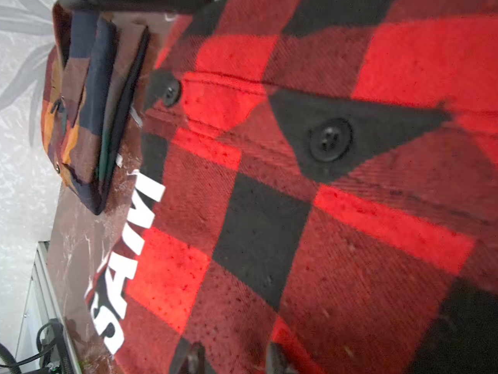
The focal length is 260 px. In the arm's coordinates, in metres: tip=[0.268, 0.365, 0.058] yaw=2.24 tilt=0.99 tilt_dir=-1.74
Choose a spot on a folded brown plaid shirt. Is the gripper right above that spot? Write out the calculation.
Folded brown plaid shirt: at (80, 92)
Going straight down, the gripper lands at: (245, 348)
Error right in the image ≈ -0.268 m
Error up in the image ≈ 0.229 m
Image right, in the arm's axes = (cos(yaw), sin(yaw)) = (cos(2.24), sin(2.24)) = (-0.620, 0.784)
Image up, in the arm's axes = (-sin(yaw), cos(yaw)) = (-0.784, -0.620)
Move = error right × image right + error up × image up = -0.268 × (-0.620, 0.784) + 0.229 × (-0.784, -0.620) = (-0.013, -0.352) m
Goal = tip + move = (0.268, 0.365) + (-0.013, -0.352) = (0.255, 0.013) m
Length of the move = √((-0.013)² + (-0.352)²) = 0.352 m
Lined up (within 0.02 m)? 0.352 ≥ 0.02, so no
